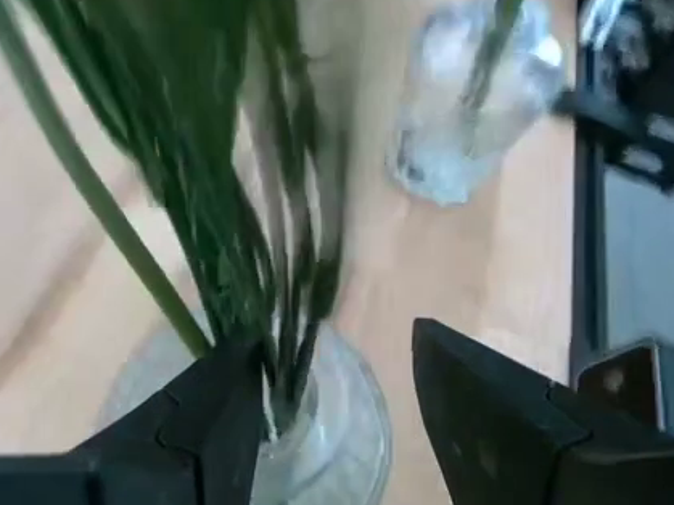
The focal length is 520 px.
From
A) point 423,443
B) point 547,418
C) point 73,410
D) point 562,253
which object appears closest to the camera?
point 547,418

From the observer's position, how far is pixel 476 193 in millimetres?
301

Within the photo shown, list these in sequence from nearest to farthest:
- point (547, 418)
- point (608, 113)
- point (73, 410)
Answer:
point (547, 418) → point (73, 410) → point (608, 113)

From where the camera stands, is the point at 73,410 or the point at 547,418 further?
the point at 73,410

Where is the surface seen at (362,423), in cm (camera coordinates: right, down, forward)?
(1.0, 7.0, 21.5)

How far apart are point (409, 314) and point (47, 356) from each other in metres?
0.157

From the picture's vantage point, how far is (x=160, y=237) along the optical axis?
0.768ft

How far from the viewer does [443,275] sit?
10.43 inches

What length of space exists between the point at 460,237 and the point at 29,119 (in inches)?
9.12

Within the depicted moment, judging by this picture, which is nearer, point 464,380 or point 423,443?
point 464,380

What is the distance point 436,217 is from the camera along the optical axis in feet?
0.931

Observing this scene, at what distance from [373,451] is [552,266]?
144mm

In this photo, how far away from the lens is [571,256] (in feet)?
0.964

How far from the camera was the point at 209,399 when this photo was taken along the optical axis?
0.070 m

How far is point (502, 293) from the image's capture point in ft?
0.882

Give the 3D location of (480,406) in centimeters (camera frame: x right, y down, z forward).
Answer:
(2.0, 2.2, 7.8)

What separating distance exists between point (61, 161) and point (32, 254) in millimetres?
50

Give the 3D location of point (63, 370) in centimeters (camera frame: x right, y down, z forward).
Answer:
(-10.7, 4.6, 19.4)

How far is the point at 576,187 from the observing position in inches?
12.83

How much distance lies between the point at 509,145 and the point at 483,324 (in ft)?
0.289

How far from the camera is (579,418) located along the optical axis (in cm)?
6.7

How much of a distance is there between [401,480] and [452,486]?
12.8 centimetres
